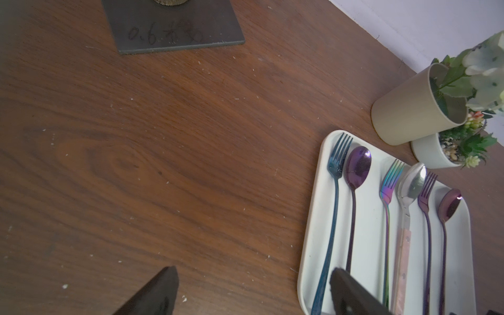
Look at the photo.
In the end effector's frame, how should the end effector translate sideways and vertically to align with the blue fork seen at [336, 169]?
Aligning the claw with the blue fork seen at [336, 169] in the gripper's own frame takes 0.121 m to the right and 0.027 m down.

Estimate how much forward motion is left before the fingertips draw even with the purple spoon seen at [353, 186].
It's 0.151 m.

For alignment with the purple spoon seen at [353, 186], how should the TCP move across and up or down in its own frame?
The sideways and vertical offset from the gripper's axis to the purple spoon seen at [353, 186] is 0.145 m to the right and 0.047 m down.

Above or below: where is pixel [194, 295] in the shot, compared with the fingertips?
Pixel [194, 295] appears below the fingertips in the shot.

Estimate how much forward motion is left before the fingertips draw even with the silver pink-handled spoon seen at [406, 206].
It's 0.159 m.

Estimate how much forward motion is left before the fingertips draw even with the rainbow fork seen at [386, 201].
It's 0.160 m.

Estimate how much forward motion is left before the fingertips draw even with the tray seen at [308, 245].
It's 0.089 m.

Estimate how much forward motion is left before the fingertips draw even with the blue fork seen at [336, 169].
It's 0.160 m.

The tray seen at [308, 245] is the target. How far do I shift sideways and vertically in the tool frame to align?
Aligning the claw with the tray seen at [308, 245] in the gripper frame takes 0.068 m to the right and 0.086 m down.

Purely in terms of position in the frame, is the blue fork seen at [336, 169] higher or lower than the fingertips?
The blue fork seen at [336, 169] is higher in the frame.

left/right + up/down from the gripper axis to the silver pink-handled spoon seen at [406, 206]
Shift 0.243 m to the right and 0.088 m down.

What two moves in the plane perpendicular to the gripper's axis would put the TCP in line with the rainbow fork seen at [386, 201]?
The in-plane displacement from the gripper axis to the rainbow fork seen at [386, 201] amounts to 0.209 m to the right and 0.079 m down.

